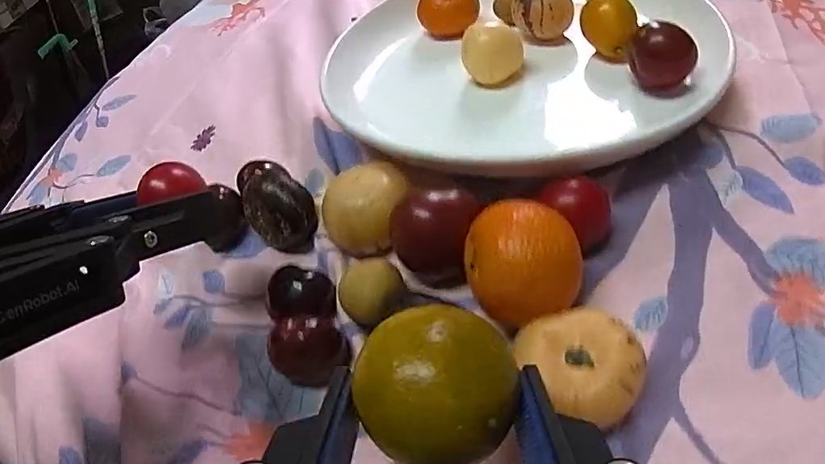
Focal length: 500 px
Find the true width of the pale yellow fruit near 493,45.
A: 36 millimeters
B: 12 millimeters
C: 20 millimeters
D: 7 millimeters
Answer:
A
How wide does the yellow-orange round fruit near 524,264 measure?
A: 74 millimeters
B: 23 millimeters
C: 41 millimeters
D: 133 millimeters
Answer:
C
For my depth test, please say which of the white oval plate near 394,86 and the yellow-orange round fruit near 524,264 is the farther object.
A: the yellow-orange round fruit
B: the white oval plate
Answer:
B
